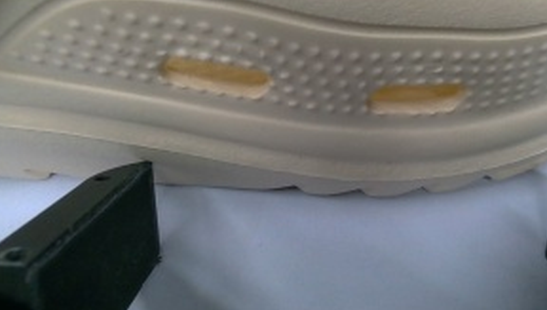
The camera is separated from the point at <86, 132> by 9 cm.
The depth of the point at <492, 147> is 10 cm.
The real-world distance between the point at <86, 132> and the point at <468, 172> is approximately 10 cm.
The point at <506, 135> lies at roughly 10 cm from the camera.
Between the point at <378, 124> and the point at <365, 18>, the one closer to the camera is the point at <365, 18>.
